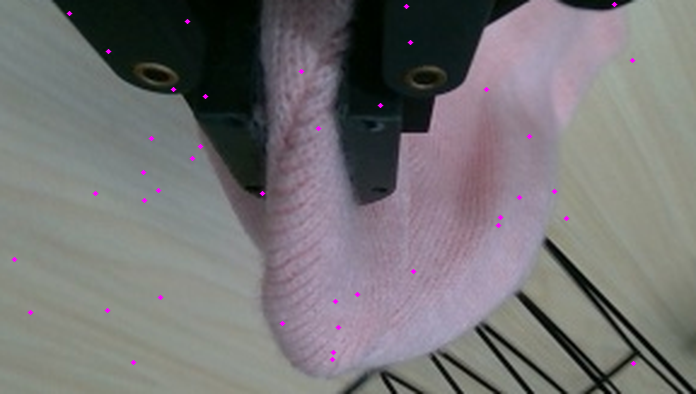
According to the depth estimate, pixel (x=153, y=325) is 26.5 centimetres from the camera.
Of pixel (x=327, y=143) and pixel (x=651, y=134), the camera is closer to pixel (x=327, y=143).
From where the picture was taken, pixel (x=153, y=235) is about 24.1 centimetres away.
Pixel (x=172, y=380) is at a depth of 28.7 centimetres.
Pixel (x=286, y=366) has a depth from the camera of 30.3 centimetres.
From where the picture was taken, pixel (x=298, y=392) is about 31.8 centimetres away.
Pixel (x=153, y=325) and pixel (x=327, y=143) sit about 21.9 centimetres from each other.
